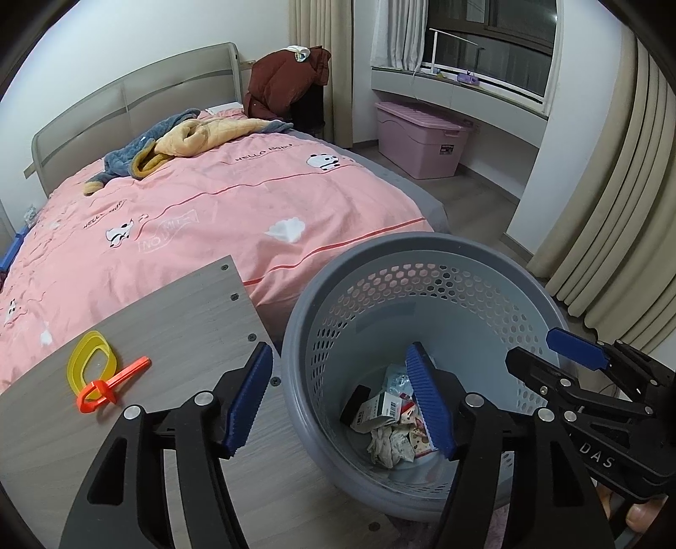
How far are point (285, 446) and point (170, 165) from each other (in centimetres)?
92.7

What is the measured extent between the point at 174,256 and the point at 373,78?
2.10m

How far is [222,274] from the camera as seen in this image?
10.11 inches

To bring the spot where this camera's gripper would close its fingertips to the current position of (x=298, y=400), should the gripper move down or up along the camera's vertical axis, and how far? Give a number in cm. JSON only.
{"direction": "down", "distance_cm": 3.7}

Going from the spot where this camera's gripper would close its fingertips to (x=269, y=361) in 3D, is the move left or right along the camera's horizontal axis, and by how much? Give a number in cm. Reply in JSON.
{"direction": "left", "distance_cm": 3.1}

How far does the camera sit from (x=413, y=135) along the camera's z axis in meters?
1.46

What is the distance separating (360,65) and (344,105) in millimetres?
387

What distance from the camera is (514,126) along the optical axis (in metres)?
0.98

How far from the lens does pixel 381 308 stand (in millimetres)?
316

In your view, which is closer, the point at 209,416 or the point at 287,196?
the point at 209,416

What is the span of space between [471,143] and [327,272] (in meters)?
2.05

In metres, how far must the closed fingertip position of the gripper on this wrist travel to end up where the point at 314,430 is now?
0.06

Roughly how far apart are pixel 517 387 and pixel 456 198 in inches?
62.97

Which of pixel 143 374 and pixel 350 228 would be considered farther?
pixel 350 228

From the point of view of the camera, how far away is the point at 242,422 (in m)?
0.07

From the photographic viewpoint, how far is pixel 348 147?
1935 mm

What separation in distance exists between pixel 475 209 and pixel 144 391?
176.8cm

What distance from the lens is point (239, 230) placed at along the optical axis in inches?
15.97

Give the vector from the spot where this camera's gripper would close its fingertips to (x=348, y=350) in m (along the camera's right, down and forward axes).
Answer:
(0.012, 0.041, 0.186)

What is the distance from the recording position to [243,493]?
0.13 meters

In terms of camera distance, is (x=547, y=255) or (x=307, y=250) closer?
(x=307, y=250)

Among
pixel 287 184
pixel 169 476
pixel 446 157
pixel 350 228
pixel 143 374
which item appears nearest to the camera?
pixel 169 476

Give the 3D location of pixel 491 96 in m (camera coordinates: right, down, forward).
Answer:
(0.869, -1.099, 0.982)

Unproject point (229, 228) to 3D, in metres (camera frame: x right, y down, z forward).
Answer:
(-0.186, -0.101, 0.404)

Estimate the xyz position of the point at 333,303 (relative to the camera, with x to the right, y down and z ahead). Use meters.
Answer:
(-0.005, 0.014, 0.244)

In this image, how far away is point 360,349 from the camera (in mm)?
345

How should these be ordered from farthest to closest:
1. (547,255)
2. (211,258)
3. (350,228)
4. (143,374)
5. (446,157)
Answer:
(446,157) → (547,255) → (350,228) → (211,258) → (143,374)
